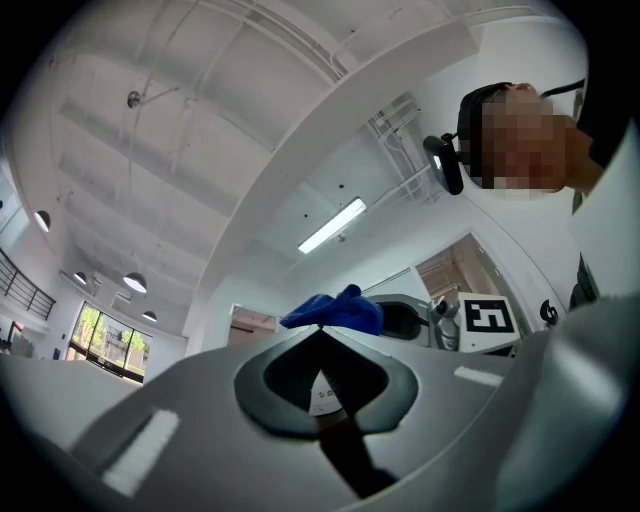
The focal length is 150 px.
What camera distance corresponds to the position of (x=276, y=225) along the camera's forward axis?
3.094 m

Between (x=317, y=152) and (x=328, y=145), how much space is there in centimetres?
6.6

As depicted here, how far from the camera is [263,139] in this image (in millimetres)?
1792

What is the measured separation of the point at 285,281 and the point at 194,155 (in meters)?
3.109

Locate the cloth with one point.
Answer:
(335, 312)

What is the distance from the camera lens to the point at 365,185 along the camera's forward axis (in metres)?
2.513

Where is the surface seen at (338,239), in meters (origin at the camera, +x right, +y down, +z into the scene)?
(0.260, -0.214, 2.201)

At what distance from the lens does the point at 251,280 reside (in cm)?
302.4

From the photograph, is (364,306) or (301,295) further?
(301,295)

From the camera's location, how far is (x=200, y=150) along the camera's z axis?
1.665m

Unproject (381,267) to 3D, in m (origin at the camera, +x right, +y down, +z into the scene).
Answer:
(1.024, 0.229, 2.440)

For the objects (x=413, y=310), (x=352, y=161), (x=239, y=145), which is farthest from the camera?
(x=352, y=161)

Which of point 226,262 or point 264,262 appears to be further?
point 264,262

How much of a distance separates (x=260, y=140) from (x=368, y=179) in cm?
185.4

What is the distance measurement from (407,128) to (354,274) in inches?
102.73

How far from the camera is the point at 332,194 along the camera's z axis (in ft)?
8.623

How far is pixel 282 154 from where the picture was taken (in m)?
0.675

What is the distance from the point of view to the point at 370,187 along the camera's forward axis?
2.551 m
